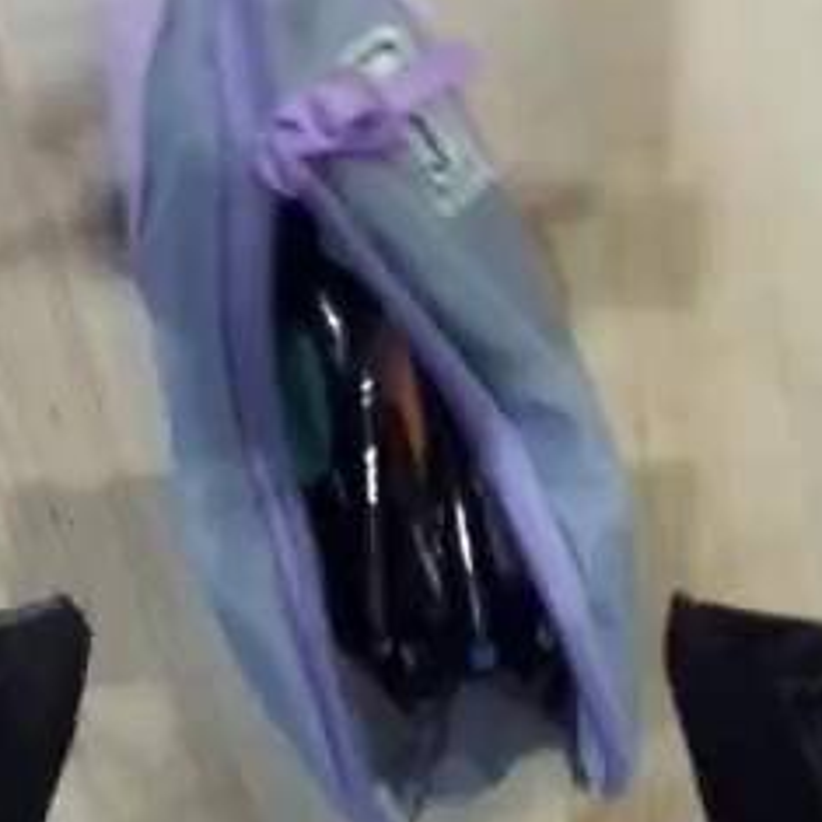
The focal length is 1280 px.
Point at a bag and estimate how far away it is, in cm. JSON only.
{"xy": [295, 134], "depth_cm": 23.3}
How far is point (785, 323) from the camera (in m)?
0.355
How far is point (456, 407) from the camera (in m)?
0.253
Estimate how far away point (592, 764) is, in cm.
28.8
